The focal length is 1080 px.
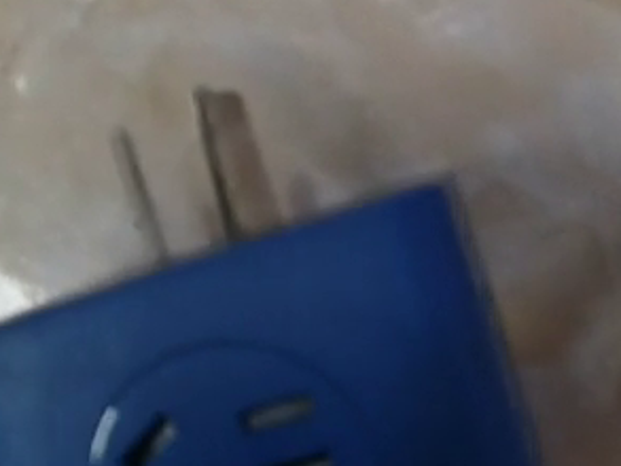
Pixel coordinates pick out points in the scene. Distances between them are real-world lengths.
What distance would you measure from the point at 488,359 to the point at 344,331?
0.015 meters

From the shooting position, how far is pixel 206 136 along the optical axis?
169mm

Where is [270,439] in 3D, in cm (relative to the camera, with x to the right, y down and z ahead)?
(-0.4, 2.1, 11.0)

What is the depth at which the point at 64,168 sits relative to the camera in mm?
172

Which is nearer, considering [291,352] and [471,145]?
[291,352]

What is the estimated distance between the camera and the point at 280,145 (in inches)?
6.57

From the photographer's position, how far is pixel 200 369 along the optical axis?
0.363 ft

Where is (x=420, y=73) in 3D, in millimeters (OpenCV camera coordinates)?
(17, -24, 163)

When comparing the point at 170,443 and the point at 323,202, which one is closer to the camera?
the point at 170,443

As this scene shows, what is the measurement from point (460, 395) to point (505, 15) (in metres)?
0.073

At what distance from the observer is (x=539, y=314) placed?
0.163 m

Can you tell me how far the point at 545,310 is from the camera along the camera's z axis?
16.3 cm

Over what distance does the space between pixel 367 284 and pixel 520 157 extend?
6.2 cm

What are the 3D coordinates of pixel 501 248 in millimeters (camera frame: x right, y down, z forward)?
(29, 3, 163)

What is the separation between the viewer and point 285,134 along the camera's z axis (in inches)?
6.57

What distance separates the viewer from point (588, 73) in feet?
0.522

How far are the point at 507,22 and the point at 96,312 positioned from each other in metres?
0.081

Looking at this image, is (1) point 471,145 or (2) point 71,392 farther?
(1) point 471,145

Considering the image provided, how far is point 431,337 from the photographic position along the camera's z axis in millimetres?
108

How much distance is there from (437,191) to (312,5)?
0.210 feet
